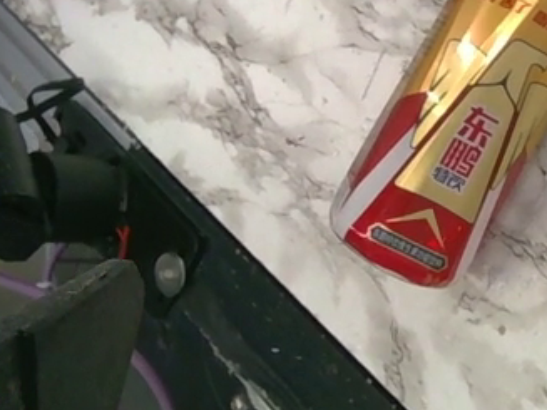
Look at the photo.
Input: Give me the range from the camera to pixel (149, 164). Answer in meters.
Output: Roughly 0.54 m from the viewpoint.
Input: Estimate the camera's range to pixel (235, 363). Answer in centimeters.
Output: Its depth is about 47 cm.
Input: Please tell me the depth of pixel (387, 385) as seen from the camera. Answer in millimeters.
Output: Looks like 395 mm.
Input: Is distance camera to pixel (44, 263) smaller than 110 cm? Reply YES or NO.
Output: YES
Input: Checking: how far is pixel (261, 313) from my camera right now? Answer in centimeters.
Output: Its depth is about 46 cm.
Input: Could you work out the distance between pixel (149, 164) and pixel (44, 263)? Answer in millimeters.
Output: I get 147 mm.
